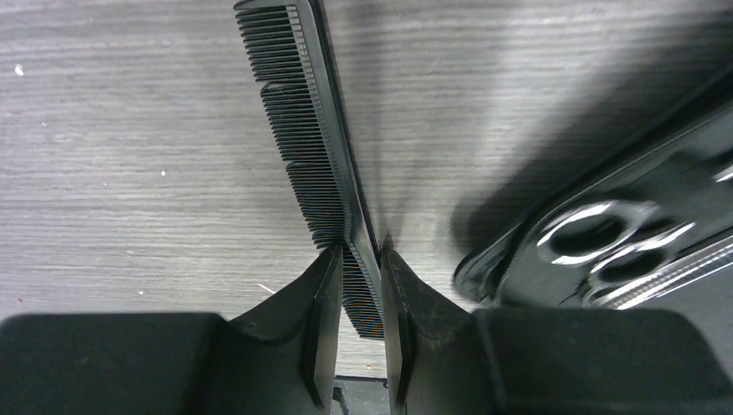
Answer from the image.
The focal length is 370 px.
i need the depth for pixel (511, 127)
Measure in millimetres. ~105 millimetres
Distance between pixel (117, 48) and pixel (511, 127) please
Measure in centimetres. ~10.9 centimetres
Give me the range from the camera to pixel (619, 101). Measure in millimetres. ~97 millimetres
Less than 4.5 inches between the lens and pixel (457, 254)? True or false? false
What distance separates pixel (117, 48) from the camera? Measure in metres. ~0.098 metres
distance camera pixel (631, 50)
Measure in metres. ~0.087 metres
